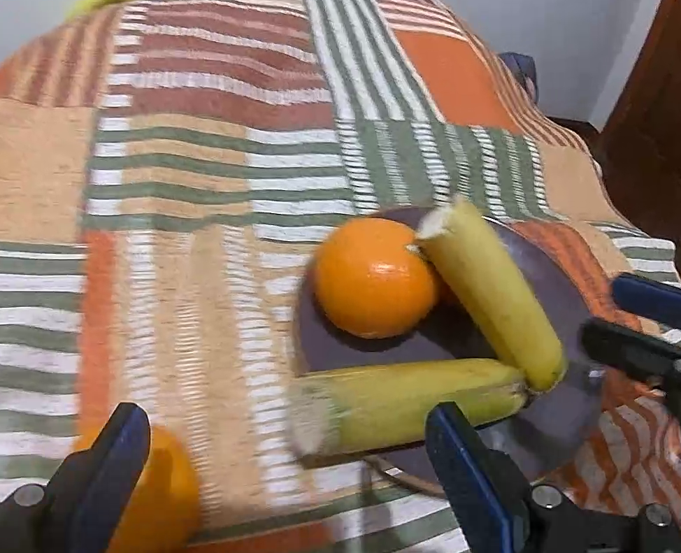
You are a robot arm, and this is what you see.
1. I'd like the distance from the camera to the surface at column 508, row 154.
around 39.5 cm
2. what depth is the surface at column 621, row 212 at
around 188.1 cm
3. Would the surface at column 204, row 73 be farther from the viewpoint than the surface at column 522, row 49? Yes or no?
no
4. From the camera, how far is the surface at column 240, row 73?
around 34.2 cm
